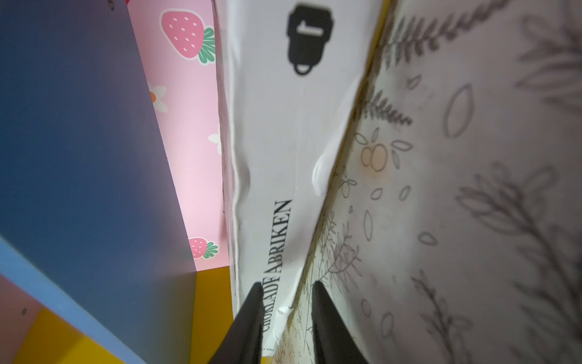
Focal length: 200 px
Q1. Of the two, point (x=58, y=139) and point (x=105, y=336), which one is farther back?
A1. My answer is point (x=105, y=336).

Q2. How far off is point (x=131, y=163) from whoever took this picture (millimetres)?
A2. I'd estimate 211 mm.

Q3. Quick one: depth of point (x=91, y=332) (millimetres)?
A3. Close to 146 mm.

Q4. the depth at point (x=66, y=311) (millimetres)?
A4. Looks like 125 mm.

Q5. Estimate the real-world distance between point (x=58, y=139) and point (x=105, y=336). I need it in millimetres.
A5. Estimated: 143 mm.

